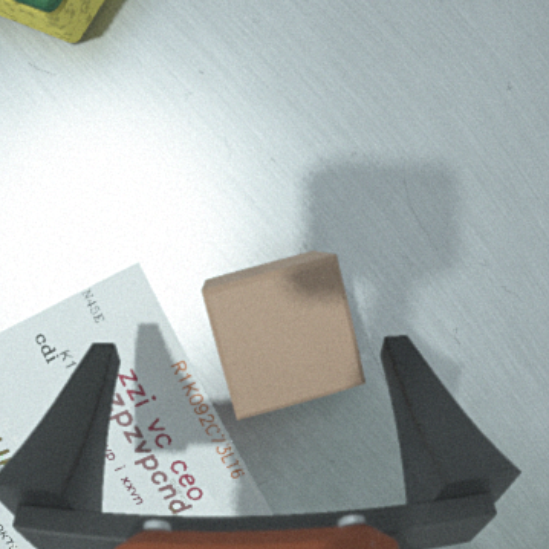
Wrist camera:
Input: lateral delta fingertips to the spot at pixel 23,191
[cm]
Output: left 7.4 centimeters
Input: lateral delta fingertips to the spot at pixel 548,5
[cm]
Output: right 12.5 centimeters
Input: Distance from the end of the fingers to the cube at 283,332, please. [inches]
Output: 0.5 inches
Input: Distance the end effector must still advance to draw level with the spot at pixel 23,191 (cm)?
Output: 4.7 centimeters
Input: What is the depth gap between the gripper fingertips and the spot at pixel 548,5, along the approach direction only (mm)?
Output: 101 millimeters
